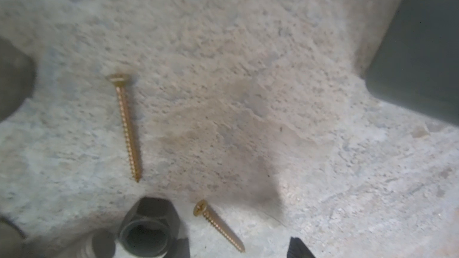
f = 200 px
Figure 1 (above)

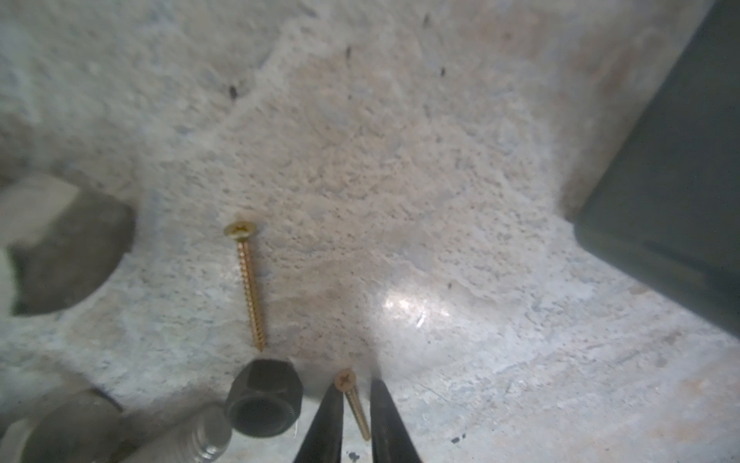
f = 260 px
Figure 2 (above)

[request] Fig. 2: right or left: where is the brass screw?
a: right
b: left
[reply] b
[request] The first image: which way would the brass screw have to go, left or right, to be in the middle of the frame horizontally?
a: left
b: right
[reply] b
